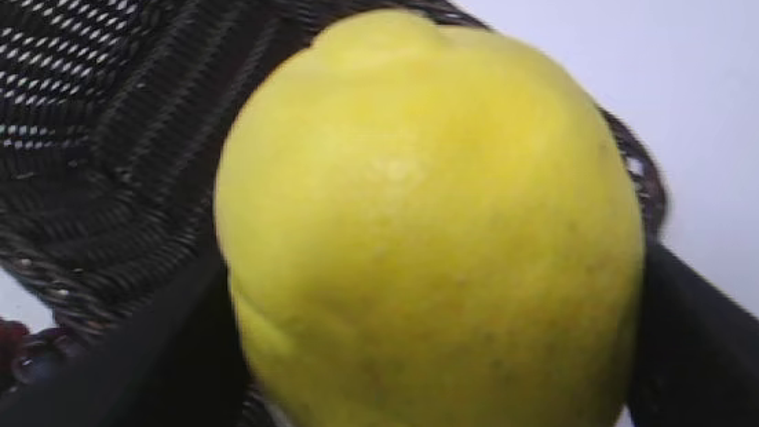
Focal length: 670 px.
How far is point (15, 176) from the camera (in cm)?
33.3
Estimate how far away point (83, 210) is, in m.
0.337
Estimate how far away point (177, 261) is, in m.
0.336
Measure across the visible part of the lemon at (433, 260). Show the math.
Real span ≈ 6.1 cm
Endpoints: (226, 260), (642, 260)
Span in pixels = 642 - 226 = 416 px
